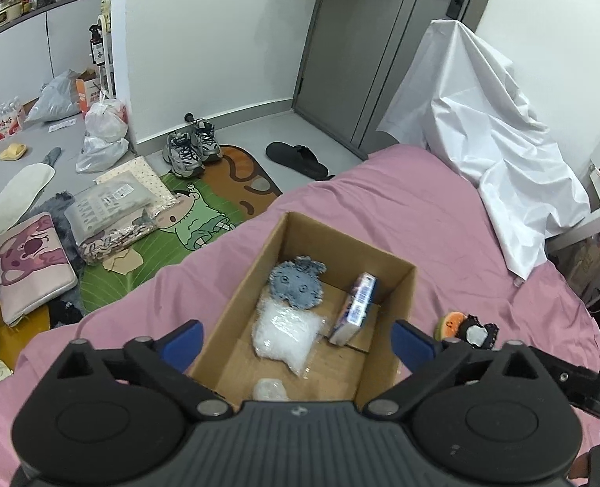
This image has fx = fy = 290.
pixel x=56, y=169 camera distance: 36.2 in
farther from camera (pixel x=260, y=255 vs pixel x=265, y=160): pixel x=265, y=160
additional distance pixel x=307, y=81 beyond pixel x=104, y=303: 27.4 in
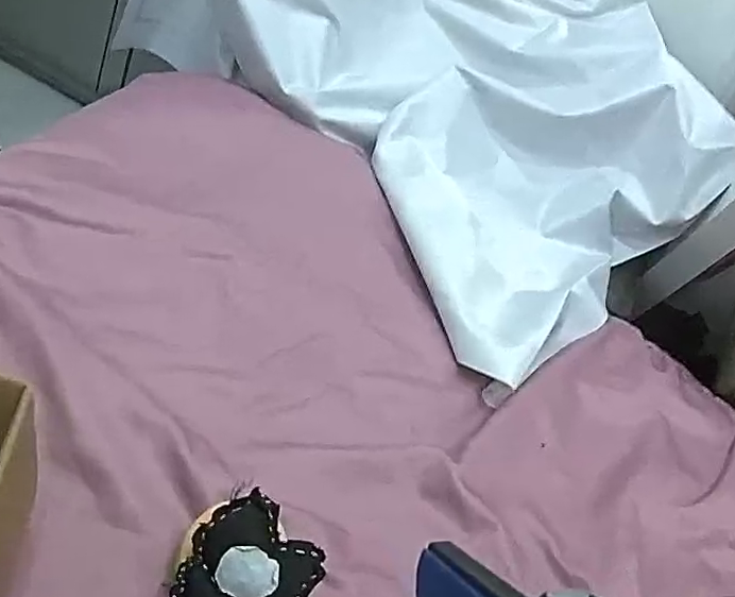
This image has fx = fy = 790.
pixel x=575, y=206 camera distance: 27.6 in
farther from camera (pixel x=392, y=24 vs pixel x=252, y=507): pixel x=392, y=24
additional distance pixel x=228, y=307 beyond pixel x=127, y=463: 4.2 in
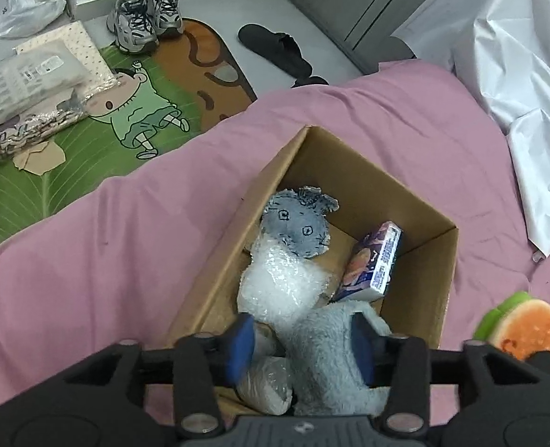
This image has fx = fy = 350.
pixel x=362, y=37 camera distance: 45.0 in
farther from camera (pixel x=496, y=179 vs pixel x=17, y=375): pixel x=496, y=179
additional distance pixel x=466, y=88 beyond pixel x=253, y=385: 13.7 in
